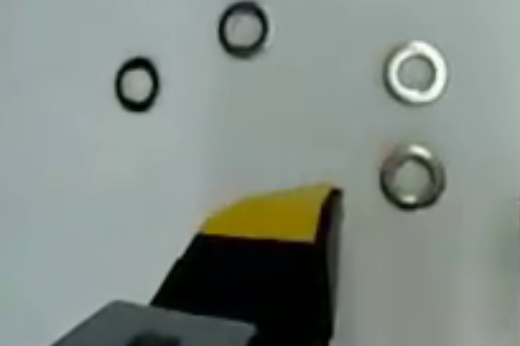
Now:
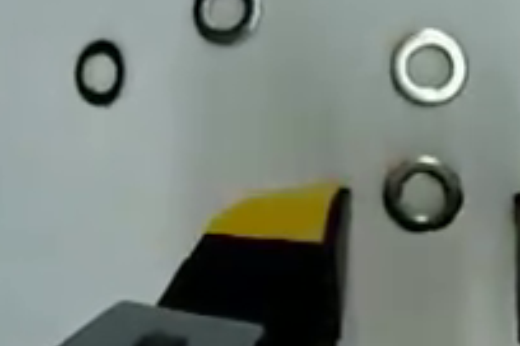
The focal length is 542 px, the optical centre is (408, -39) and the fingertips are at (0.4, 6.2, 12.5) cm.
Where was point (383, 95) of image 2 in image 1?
[377, 97]
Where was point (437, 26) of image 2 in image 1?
[422, 39]
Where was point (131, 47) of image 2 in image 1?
[164, 62]
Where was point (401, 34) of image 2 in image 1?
[392, 46]
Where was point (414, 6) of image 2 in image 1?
[400, 23]
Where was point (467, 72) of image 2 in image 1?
[448, 77]
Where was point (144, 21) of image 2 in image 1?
[174, 40]
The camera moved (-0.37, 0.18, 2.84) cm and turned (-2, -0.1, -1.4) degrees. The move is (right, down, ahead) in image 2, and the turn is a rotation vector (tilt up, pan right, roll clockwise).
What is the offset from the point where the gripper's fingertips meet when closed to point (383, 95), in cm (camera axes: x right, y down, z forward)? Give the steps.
Same point in image 1: (377, 97)
Lens distortion: small
With the camera's turn undone = (377, 97) rotated by (2, 0.1, 1.4) degrees = (375, 76)
Parallax in y = 76 - 95 = -19 px
Pixels from centre = 76 - (-39) = 115 px
Depth = (focal length * move down - pixels from centre * move ahead) / parallax = (542 * 0.18 - 115 * 2.84) / (-19) = (97.56 - 326.6) / (-19) = -229.04 / (-19) = 12.1 cm
Right of the camera = (x - centre x) * depth / focal length = (383 - 408) * 12.1 / 542 = -0.6 cm
Down from the camera = (y - centre y) * depth / focal length = (95 - (-39)) * 12.1 / 542 = 3.0 cm
Offset = (right, down, depth) - fingertips = (-0.6, 3.0, 12.1) - (0.4, 6.2, 12.5) = (-1.0, -3.2, -0.4) cm
Between the fingers? no
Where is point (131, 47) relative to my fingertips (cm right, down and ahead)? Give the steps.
Same point in image 1: (164, 62)
Lens distortion: too large to triangulate
Depth ≈ 13.5 cm
Right of the camera ≈ -7.7 cm
Down from the camera ≈ 2.4 cm
Offset = (right, down, depth) - fingertips = (-7.7, 2.4, 13.5) - (0.4, 6.2, 12.5) = (-8.1, -3.8, 1.0) cm
Between the fingers? no
